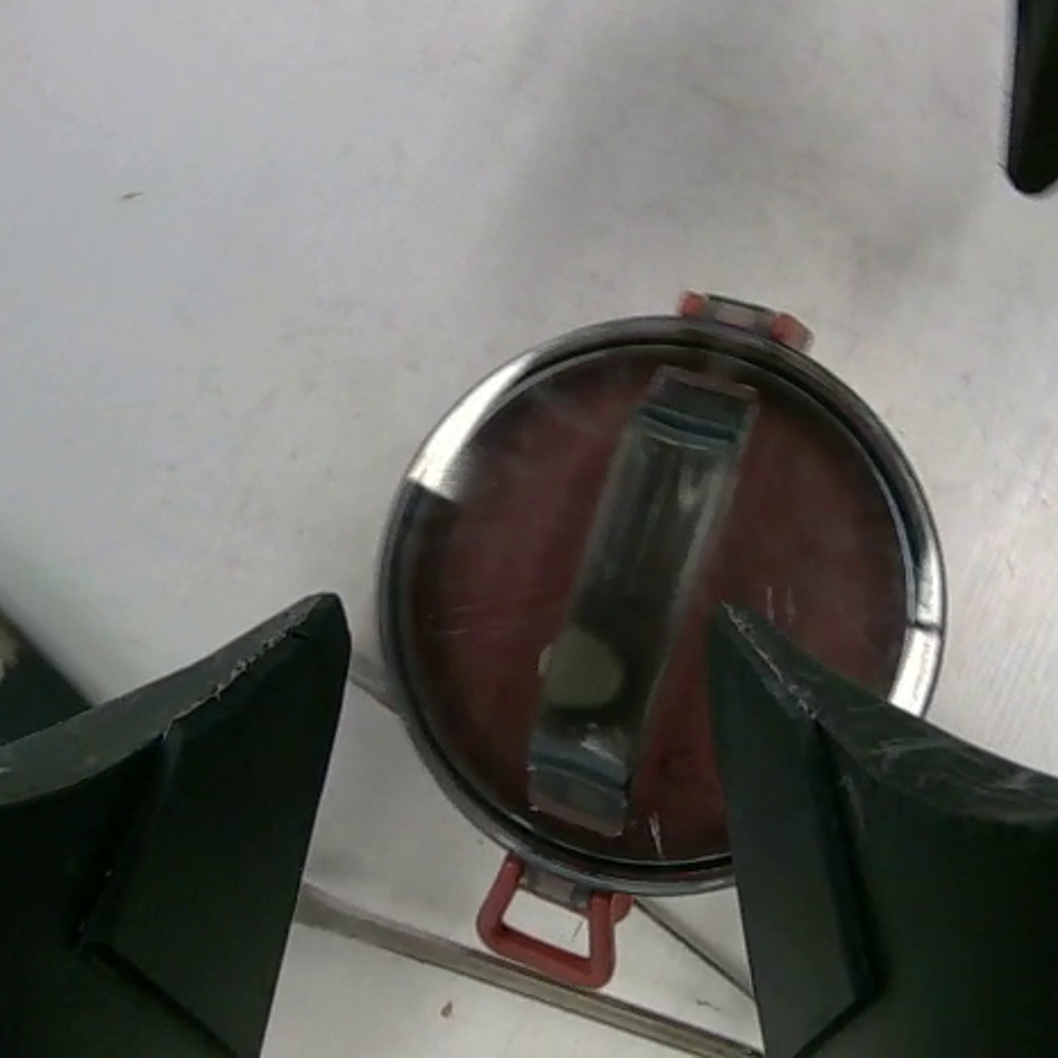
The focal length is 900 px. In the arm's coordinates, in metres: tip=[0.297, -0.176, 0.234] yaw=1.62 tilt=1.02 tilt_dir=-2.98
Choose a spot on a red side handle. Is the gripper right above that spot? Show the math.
Red side handle: at (561, 966)
Going straight down, the gripper lands at: (570, 625)
Error right in the image ≈ -0.011 m
Error up in the image ≈ -0.090 m
Image right, in the arm's axes = (cos(yaw), sin(yaw)) = (cos(1.62), sin(1.62)) = (-0.049, 0.999)
Image up, in the arm's axes = (-sin(yaw), cos(yaw)) = (-0.999, -0.049)
Move = error right × image right + error up × image up = -0.011 × (-0.049, 0.999) + (-0.090) × (-0.999, -0.049) = (0.090, -0.007) m
Target = tip + move = (0.297, -0.176) + (0.090, -0.007) = (0.387, -0.183) m
Distance to move = √(0.090² + (-0.007)²) = 0.090 m
Lined up (within 0.02 m)? 0.090 ≥ 0.02, so no
